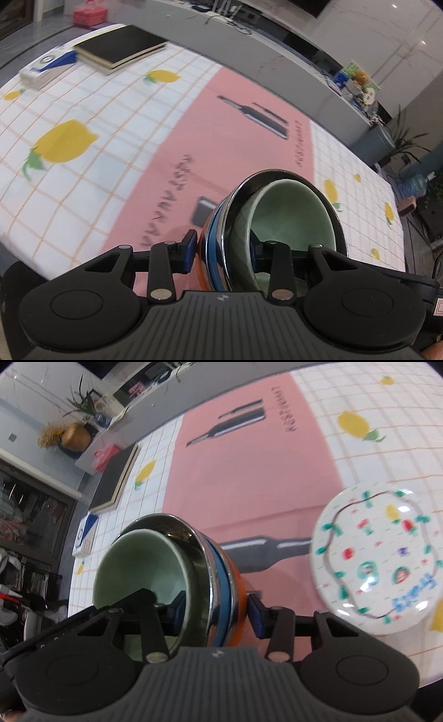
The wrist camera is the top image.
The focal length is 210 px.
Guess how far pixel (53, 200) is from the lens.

roughly 0.185 m

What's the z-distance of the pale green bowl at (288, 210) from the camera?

roughly 0.166 m

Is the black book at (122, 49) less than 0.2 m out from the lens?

no

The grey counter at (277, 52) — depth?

roughly 1.181 m

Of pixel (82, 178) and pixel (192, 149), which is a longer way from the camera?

pixel (192, 149)

